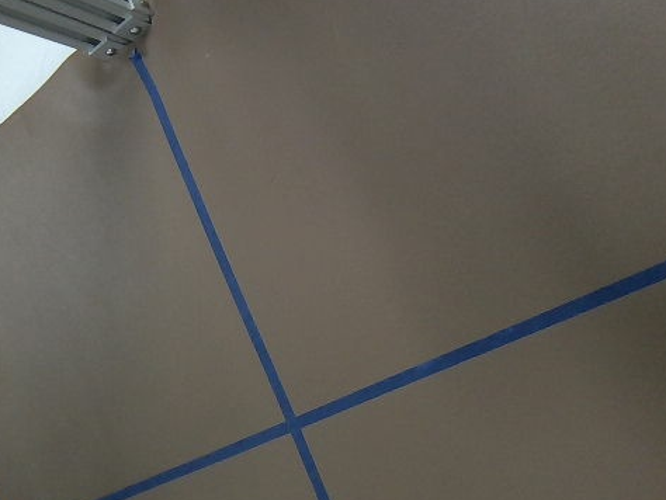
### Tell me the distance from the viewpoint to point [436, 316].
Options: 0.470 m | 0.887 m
0.470 m

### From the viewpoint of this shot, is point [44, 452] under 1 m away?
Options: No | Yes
Yes

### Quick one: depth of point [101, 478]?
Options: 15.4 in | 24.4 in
24.4 in

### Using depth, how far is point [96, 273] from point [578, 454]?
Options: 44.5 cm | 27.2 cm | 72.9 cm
44.5 cm

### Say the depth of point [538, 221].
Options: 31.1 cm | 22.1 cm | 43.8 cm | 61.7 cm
43.8 cm

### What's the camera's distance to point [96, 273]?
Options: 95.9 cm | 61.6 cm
61.6 cm

